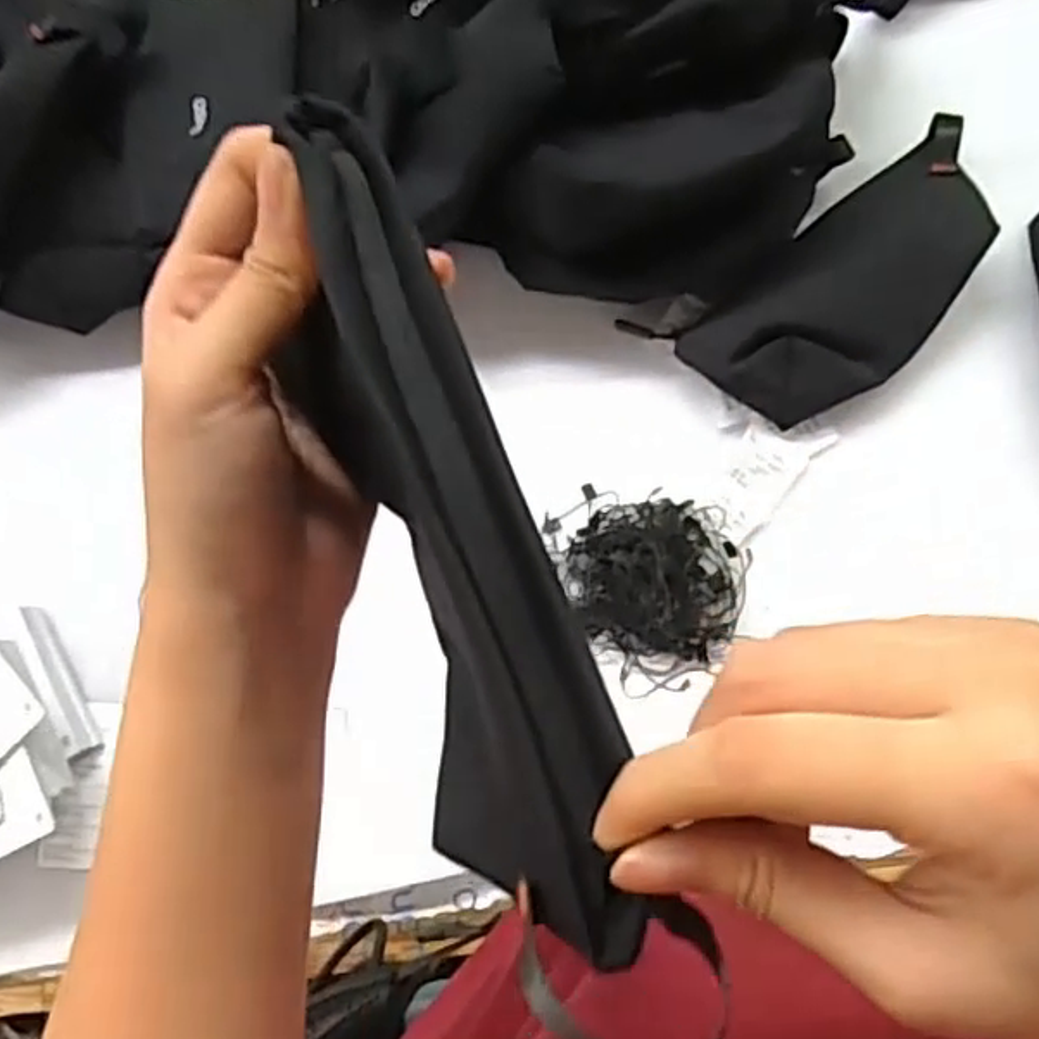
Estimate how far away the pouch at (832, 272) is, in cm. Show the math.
Endpoints: (681, 360), (961, 119)
Real span ~ 21.1 cm
Span in pixels = sqrt((961 - 681)**2 + (360 - 119)**2) = 369 px
Focal length ~ 1030 px
Distance = focal length * real span / span in pixels = 1030 * 21.1 / 369 = 58.9 cm
